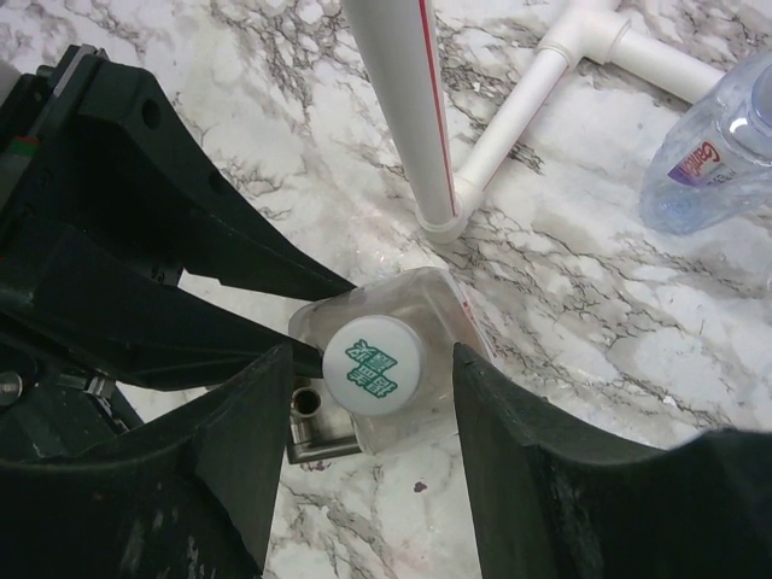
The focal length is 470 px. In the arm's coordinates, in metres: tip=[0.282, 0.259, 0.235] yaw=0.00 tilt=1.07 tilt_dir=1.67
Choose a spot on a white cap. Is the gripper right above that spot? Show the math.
White cap: at (374, 356)
Spot straight below the gripper: (371, 354)
Gap right in the picture ≈ 0.004 m
Gap up in the picture ≈ -0.002 m
Picture right, in the arm's axes = (cos(yaw), sin(yaw)) = (cos(0.00), sin(0.00)) = (1.000, 0.000)
Picture up, in the arm's axes = (-sin(yaw), cos(yaw)) = (0.000, 1.000)
Move = gap right * picture right + gap up * picture up = 0.004 * (1.000, 0.000) + (-0.002) * (0.000, 1.000) = (0.004, -0.002) m
New position = tip + move = (0.282, 0.259) + (0.004, -0.002) = (0.286, 0.257) m
Length of the move = sqrt(0.004^2 + (-0.002)^2) = 0.004 m
Lined up (within 0.02 m)? 0.004 < 0.02, so yes
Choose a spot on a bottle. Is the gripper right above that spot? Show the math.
Bottle: at (387, 334)
Spot straight below the gripper: (371, 354)
Gap right in the picture ≈ 0.008 m
Gap up in the picture ≈ 0.004 m
Picture right, in the arm's axes = (cos(yaw), sin(yaw)) = (cos(0.00), sin(0.00)) = (1.000, 0.000)
Picture up, in the arm's axes = (-sin(yaw), cos(yaw)) = (0.000, 1.000)
Move = gap right * picture right + gap up * picture up = 0.008 * (1.000, 0.000) + 0.004 * (0.000, 1.000) = (0.008, 0.004) m
New position = tip + move = (0.282, 0.259) + (0.008, 0.004) = (0.290, 0.263) m
Length of the move = sqrt(0.008^2 + 0.004^2) = 0.009 m
Lined up (within 0.02 m)? 0.009 < 0.02, so yes
